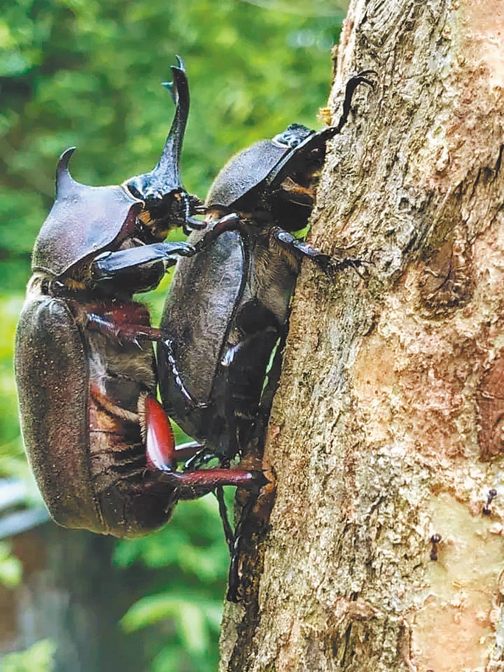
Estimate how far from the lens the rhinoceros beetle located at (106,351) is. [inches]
5.4 inches
